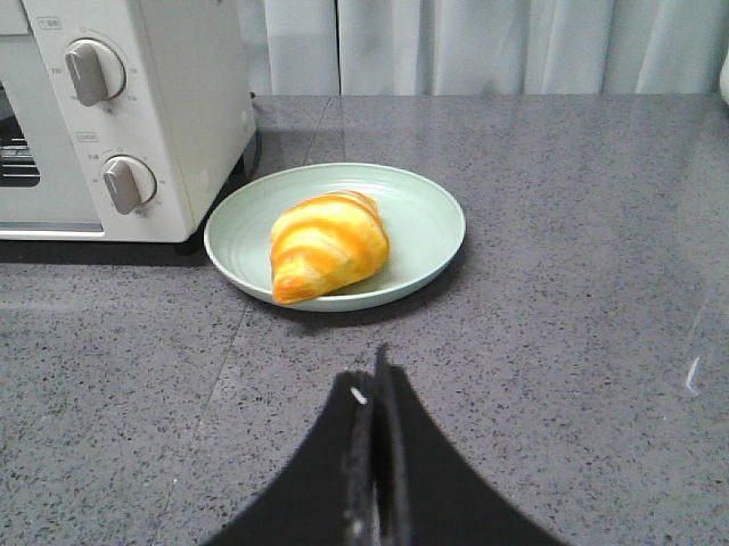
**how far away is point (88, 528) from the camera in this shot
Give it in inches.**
10.3

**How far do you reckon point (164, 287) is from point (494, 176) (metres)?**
0.316

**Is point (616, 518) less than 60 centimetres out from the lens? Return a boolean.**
true

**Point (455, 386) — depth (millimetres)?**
325

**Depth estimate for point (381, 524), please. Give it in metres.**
0.101

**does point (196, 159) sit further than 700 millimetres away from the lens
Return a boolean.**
false

